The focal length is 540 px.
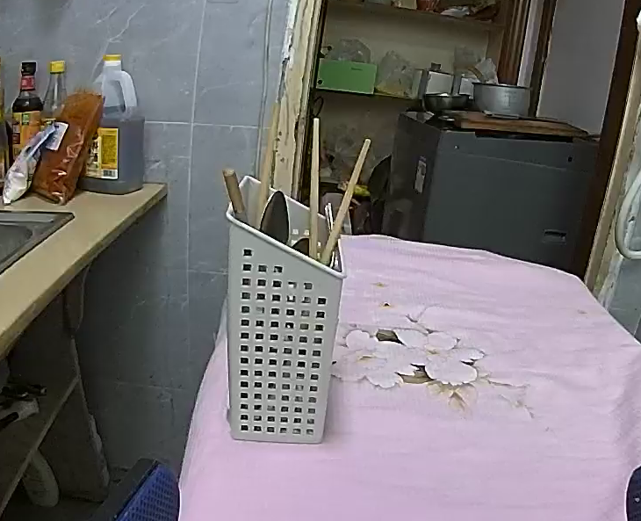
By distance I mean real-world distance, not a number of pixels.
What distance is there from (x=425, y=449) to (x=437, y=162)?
108.0 cm

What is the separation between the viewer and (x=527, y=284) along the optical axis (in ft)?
2.344

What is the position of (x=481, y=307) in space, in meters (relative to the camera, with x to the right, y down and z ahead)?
(0.193, 0.056, 0.629)

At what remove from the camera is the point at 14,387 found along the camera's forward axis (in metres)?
0.923

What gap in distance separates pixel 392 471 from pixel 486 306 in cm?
32.8

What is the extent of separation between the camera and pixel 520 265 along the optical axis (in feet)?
2.494

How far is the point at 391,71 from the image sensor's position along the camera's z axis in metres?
2.215

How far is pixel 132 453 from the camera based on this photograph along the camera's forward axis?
4.092 ft

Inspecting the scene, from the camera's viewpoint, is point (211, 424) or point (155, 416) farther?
point (155, 416)

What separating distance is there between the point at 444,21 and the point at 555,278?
1.781 metres

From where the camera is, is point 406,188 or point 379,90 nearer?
point 406,188

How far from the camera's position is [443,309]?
0.610 metres

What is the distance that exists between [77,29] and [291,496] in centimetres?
96.7

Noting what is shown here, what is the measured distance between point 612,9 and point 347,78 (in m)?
1.050

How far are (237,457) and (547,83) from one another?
1.946 m

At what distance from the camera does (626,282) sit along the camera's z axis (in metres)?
1.078

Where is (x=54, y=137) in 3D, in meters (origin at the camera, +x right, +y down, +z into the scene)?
(-0.481, -0.225, 0.868)

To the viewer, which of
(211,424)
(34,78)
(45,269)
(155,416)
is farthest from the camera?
(155,416)

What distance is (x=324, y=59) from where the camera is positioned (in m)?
2.034

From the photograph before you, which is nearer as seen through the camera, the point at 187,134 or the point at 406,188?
the point at 187,134

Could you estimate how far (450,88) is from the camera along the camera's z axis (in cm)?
214.6

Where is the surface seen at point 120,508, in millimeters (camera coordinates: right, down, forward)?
(-40, 45, 90)

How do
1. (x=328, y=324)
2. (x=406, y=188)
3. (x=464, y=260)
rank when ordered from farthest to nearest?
(x=406, y=188) > (x=464, y=260) > (x=328, y=324)
